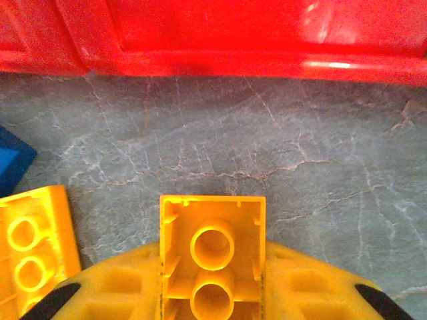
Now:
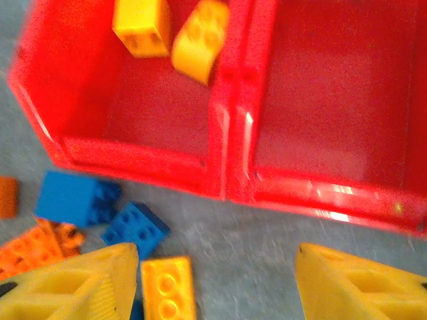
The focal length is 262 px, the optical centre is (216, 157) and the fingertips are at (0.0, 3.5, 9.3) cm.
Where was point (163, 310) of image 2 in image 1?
[22, 275]
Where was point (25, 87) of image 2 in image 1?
out of view
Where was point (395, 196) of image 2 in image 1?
out of view
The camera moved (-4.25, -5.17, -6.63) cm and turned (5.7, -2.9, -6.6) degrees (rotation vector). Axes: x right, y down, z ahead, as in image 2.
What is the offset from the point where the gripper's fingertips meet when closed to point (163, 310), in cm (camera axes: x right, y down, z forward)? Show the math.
Match in image 1: (22, 275)
Lens distortion: small
Corrected for the turn = (22, 275) rotated by (-5.7, 2.9, 6.6) degrees = (20, 280)
Parallax in x = 20 - 163 = -143 px
Pixels from centre = 20 - 216 = -196 px
Depth = (focal length * move right - pixels from centre * move ahead) / parallax = (262 * (-4.25) - (-196) * (-6.63)) / (-143) = (-1113.5 - 1299.48) / (-143) = -2412.98 / (-143) = 16.9 cm
Right of the camera: about -3.5 cm
Down from the camera: about 10.0 cm
From the fingertips = (right, down, depth) - fingertips = (-3.5, 10.0, 16.9) - (0.0, 3.5, 9.3) = (-3.5, 6.5, 7.6) cm
Between the fingers? no
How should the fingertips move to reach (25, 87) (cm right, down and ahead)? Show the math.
Match in image 1: out of view, so can't triangulate
Depth: about 13.8 cm
Right of the camera: about -10.2 cm
Down from the camera: about -3.8 cm
From the fingertips = (right, down, depth) - fingertips = (-10.2, -3.8, 13.8) - (0.0, 3.5, 9.3) = (-10.2, -7.3, 4.5) cm
Between the fingers? no
